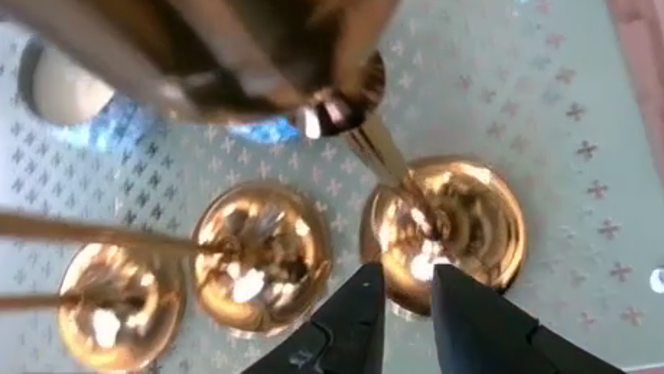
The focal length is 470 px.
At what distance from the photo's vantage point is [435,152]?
0.183 m

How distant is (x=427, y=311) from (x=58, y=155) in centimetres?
19.4

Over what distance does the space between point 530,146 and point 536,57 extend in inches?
1.39

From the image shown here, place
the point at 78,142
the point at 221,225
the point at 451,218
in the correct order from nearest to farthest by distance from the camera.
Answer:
the point at 451,218 → the point at 221,225 → the point at 78,142

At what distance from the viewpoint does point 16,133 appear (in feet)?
0.825

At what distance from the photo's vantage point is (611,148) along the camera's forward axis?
16.3 cm

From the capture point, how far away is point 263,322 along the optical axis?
0.624ft

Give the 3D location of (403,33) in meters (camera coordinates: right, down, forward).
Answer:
(0.030, -0.063, 0.194)

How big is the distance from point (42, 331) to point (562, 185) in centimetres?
23.8

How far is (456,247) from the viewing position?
16.7 centimetres

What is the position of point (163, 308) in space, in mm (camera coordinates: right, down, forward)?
(-71, 52, 203)

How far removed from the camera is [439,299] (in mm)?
95

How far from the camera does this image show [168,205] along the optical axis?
0.716 feet

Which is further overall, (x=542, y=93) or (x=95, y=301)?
(x=95, y=301)

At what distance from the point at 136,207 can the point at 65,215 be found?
0.041 metres

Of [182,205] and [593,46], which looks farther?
[182,205]

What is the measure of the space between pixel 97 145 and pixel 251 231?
94 mm

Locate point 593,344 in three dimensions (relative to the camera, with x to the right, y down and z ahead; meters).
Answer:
(0.092, 0.055, 0.155)

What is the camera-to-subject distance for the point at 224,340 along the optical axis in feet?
0.655

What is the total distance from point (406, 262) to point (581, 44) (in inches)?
4.17

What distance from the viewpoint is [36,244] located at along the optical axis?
0.787ft

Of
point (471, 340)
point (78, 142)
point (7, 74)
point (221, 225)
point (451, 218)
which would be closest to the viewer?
point (471, 340)

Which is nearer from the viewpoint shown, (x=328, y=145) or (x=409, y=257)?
(x=409, y=257)
